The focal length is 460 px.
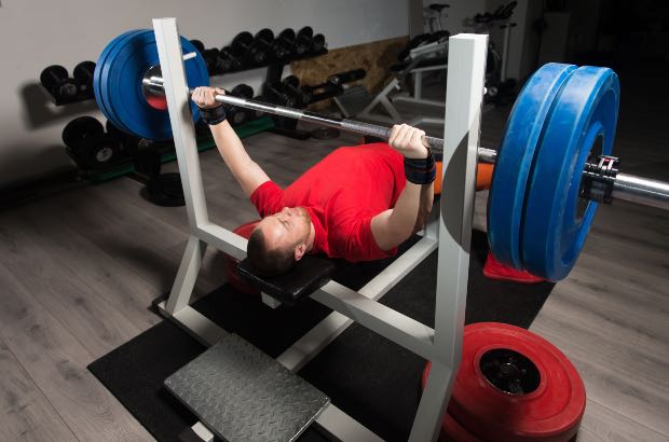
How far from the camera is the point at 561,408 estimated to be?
108cm

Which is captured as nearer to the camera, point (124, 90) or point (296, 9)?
point (124, 90)

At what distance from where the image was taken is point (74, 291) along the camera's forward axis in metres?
1.79

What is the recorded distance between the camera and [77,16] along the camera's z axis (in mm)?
2611

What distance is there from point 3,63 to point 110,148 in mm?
658

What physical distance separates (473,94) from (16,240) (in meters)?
2.27

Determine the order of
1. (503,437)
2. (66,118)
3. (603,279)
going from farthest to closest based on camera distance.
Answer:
(66,118) → (603,279) → (503,437)

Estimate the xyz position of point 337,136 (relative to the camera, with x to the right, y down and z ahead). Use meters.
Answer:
(0.02, -0.63, 3.42)

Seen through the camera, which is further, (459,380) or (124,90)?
(124,90)

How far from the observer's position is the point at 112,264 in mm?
1946

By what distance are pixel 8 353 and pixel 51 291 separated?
33 centimetres

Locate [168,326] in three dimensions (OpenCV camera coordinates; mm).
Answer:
(-574, 364, 1591)

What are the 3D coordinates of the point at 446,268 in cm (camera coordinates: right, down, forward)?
(23, 10, 94)

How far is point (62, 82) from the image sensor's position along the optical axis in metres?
2.42

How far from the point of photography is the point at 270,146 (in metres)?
3.23

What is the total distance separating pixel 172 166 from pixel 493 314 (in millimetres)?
2254

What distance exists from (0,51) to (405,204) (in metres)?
2.50

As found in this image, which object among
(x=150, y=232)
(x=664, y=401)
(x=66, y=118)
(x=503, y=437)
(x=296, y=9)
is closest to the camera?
(x=503, y=437)

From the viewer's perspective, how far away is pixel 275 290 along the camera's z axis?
105cm

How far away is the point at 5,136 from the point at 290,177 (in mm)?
1590

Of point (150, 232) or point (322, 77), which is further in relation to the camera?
point (322, 77)

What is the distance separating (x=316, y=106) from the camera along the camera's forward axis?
404 cm

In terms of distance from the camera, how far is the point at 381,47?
4.55m
